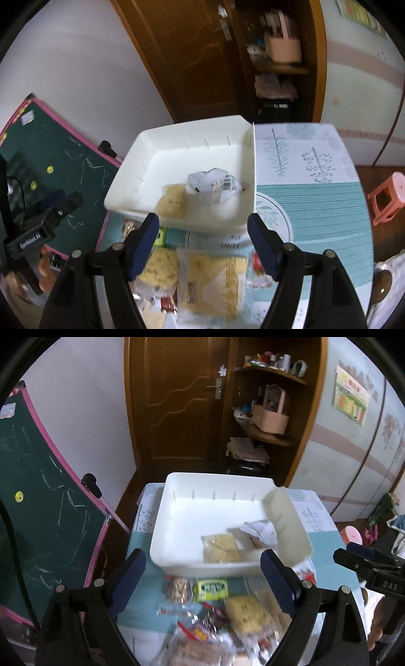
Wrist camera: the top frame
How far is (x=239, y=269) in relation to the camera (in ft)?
0.636

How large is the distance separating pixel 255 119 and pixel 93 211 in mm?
1432

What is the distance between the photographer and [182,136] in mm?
401

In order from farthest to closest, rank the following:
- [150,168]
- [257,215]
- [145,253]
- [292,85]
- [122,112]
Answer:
[122,112]
[292,85]
[150,168]
[257,215]
[145,253]

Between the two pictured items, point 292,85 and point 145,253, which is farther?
point 292,85

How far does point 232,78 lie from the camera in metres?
1.137

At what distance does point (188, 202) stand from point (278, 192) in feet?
0.606

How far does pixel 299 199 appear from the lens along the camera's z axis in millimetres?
257

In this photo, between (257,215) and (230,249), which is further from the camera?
(230,249)

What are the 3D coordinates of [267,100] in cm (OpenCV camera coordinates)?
(42.6, -49.1, 87.8)

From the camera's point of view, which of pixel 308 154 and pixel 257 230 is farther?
pixel 308 154

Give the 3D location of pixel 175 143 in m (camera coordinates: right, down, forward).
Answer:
(-0.078, -0.087, 0.426)

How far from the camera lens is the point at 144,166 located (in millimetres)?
422

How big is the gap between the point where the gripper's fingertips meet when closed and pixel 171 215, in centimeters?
18.7

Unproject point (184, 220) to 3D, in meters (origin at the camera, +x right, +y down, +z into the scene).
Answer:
(-0.036, 0.091, 0.294)

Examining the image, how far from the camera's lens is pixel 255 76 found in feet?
3.355

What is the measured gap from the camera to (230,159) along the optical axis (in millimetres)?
367

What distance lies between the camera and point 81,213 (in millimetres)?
471

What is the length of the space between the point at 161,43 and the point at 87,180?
122.1 centimetres

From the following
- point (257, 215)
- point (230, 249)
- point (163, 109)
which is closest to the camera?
point (257, 215)

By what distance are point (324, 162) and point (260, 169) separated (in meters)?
0.163

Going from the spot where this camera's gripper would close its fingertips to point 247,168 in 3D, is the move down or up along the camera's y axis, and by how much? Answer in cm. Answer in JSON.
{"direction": "up", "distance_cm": 5.1}

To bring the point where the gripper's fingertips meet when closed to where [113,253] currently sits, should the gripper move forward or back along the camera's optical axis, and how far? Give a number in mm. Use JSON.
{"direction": "back", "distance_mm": 64}

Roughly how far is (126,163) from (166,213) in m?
0.174

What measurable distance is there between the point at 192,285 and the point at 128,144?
109.8cm

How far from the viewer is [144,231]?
8.8 cm

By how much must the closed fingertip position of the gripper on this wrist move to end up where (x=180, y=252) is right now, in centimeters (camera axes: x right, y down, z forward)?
(-4.0, 9.6, 11.0)
